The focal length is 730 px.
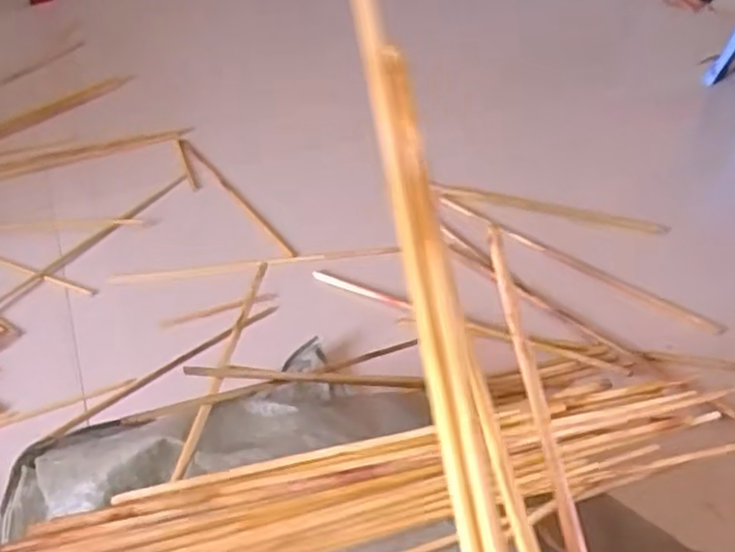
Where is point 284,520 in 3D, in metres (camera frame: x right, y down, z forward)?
(-0.067, 0.197, 0.573)

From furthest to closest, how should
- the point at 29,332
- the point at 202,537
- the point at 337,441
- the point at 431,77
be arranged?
the point at 431,77 → the point at 29,332 → the point at 337,441 → the point at 202,537

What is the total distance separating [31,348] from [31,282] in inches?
5.28

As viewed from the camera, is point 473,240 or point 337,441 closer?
point 337,441

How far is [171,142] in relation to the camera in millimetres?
1355

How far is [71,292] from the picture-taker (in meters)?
1.092

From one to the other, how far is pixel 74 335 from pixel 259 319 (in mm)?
276

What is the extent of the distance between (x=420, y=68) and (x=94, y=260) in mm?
924

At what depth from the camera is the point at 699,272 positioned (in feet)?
4.085

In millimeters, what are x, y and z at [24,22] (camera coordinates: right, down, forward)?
(-786, -580, 1650)

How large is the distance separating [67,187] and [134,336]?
37.9 cm

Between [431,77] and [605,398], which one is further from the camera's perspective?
[431,77]

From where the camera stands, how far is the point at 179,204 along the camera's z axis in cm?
124.1

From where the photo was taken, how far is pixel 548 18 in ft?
5.865

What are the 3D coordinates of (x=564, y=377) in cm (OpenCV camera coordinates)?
(27.1, 14.2, 102.9)

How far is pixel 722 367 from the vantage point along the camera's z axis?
3.380 ft

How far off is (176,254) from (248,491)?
64.4 cm

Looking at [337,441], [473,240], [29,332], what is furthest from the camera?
[473,240]

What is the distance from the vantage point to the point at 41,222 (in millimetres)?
1199

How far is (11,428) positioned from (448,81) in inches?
48.74

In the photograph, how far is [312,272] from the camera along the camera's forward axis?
1134 millimetres

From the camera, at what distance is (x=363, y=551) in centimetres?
56.8
